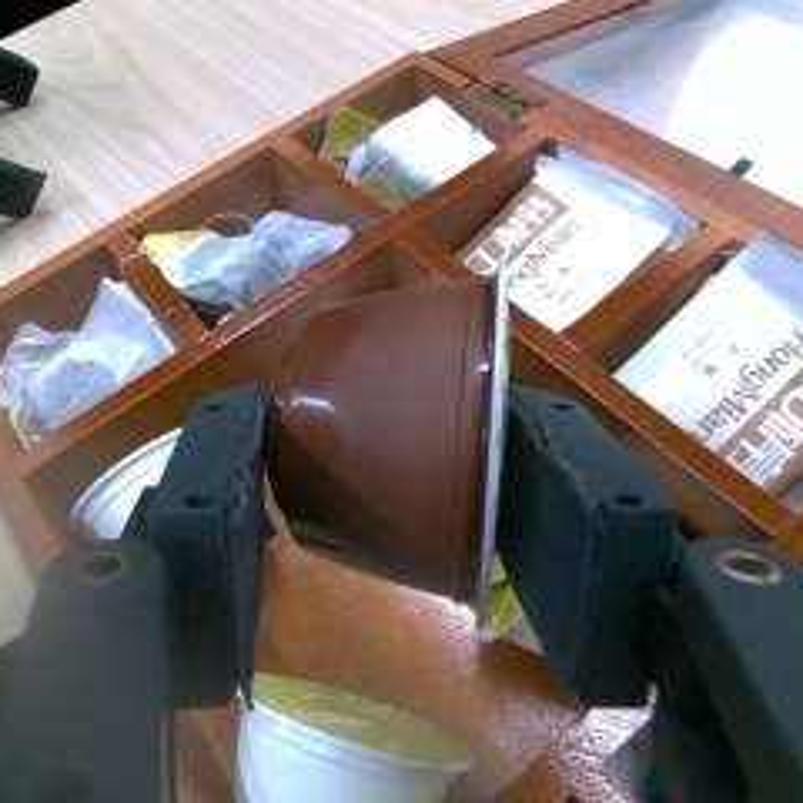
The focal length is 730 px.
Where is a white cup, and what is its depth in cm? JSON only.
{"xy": [349, 754], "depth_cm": 13.3}
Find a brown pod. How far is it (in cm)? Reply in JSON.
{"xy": [389, 436], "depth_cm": 9.0}
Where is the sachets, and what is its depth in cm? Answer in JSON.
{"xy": [767, 379], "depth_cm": 17.3}
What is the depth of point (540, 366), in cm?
17.9
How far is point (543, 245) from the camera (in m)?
0.214
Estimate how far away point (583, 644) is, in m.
0.075
